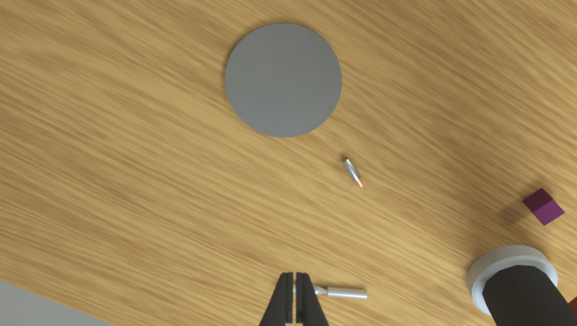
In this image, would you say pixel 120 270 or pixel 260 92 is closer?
pixel 260 92

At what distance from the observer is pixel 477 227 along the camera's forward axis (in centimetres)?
43.8

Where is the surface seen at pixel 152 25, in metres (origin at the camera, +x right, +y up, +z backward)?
(-0.115, 0.116, -0.353)

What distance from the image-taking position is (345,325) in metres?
0.510

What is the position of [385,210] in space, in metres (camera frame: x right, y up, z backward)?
(0.100, -0.050, -0.432)

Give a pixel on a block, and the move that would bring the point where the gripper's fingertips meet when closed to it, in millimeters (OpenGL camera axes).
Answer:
[543,206], offset (242, -5, -264)

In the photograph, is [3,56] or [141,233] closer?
[3,56]

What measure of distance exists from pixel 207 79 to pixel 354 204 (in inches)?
7.54

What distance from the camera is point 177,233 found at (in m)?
0.453

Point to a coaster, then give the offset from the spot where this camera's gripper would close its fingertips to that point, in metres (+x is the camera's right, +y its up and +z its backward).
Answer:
(283, 79), offset (-0.006, 0.111, -0.232)

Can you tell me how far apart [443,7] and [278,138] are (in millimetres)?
181

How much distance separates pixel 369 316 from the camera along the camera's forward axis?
0.502 meters

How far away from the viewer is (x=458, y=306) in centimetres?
49.1

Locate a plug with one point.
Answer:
[352, 171]

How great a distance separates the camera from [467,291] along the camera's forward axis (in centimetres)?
48.0

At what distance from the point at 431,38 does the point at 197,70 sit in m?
0.203

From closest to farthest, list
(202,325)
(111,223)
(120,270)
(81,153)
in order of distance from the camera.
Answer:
1. (81,153)
2. (111,223)
3. (120,270)
4. (202,325)

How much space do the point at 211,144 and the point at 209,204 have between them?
7.0 centimetres

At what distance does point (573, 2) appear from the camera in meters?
0.336

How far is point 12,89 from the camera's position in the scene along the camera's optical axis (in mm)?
382
